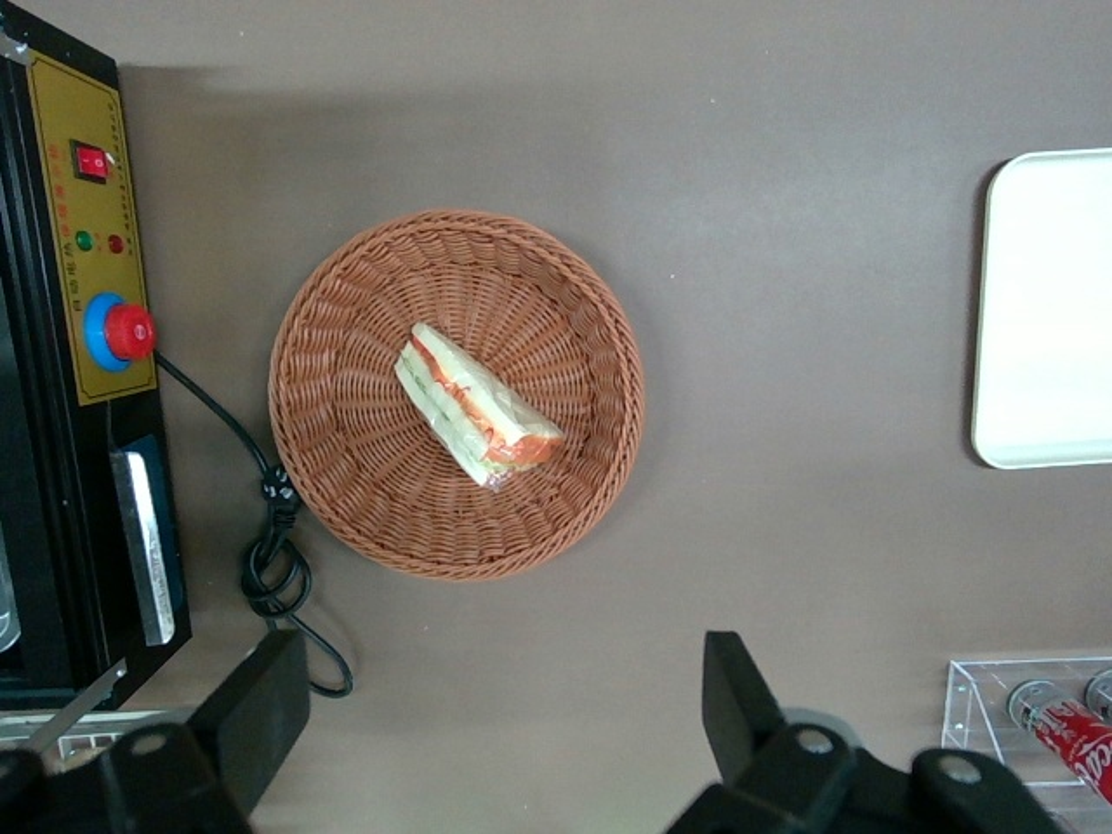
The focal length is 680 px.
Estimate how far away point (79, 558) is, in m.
0.459
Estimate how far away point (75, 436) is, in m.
0.454
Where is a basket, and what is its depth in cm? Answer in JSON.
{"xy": [348, 469], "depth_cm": 56.8}
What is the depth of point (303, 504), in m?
0.596
